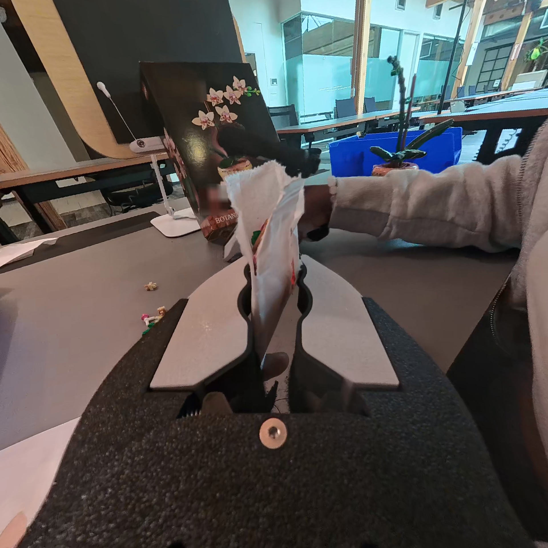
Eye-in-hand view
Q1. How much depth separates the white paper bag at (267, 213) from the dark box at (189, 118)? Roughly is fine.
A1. Roughly 269 mm.

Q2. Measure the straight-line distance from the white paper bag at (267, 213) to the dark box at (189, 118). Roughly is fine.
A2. It comes to 370 mm.

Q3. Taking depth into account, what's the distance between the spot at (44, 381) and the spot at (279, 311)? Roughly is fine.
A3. They're about 239 mm apart.

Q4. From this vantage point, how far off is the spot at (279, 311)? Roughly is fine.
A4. Around 101 mm.

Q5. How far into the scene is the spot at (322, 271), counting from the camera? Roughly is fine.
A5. Around 111 mm.

